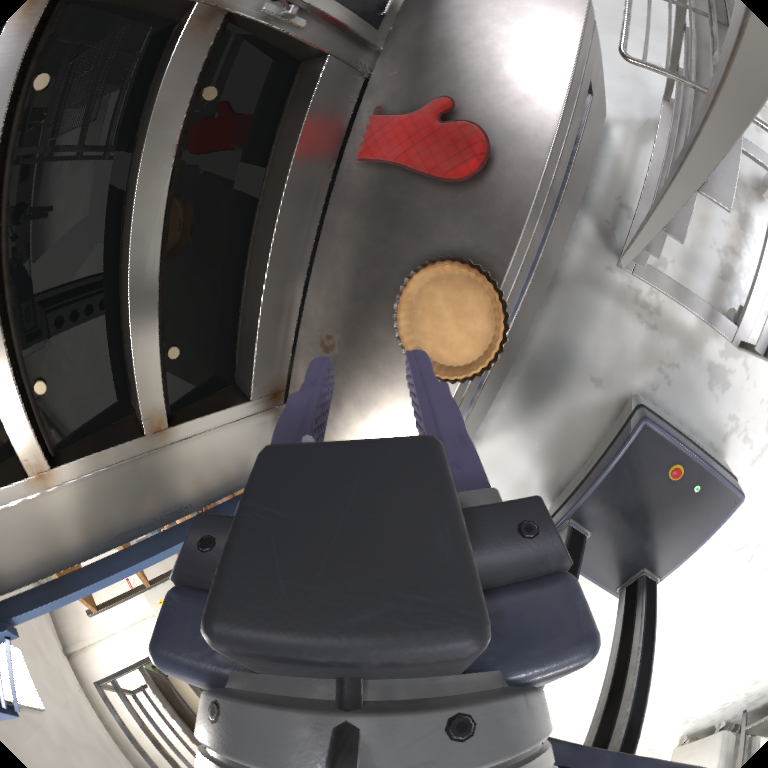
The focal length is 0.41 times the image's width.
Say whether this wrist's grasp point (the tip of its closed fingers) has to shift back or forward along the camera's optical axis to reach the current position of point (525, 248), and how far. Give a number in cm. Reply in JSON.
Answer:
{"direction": "forward", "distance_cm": 32.7}

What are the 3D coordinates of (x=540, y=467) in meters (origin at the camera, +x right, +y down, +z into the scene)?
(0.600, 0.320, 1.080)

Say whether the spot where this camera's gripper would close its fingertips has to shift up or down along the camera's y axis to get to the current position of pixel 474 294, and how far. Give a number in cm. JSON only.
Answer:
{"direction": "up", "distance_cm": 14.7}

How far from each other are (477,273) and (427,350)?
0.182 metres

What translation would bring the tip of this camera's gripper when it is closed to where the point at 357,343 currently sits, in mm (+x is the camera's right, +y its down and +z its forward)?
(-54, -85, 556)

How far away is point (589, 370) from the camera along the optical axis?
0.900 metres

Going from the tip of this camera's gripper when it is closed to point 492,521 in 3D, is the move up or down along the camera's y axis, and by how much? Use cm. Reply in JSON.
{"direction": "down", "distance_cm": 3.7}

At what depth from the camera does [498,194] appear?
17.75 inches

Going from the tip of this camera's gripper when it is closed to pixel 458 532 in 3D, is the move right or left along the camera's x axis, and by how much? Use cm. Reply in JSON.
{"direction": "right", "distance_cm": 1.7}

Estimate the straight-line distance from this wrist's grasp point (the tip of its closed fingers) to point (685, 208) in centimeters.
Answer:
44.6

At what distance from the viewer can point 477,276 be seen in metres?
0.488

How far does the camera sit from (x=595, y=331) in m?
0.859

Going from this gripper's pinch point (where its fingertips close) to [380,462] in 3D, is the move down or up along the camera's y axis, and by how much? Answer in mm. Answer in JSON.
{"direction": "down", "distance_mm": 20}

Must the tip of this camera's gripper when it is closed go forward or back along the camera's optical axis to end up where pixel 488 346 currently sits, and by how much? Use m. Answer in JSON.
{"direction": "forward", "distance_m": 0.359}

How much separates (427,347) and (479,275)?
0.177 metres

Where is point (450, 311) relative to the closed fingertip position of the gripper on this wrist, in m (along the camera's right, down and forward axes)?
(0.129, -0.123, 0.388)

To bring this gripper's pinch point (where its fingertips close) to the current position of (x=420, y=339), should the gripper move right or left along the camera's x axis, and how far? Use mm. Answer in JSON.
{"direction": "right", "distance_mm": 79}

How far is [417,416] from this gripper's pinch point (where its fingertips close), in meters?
0.055

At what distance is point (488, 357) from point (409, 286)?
19.8cm

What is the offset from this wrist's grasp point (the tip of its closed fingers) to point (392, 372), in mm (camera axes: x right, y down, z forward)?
(26, -16, 515)
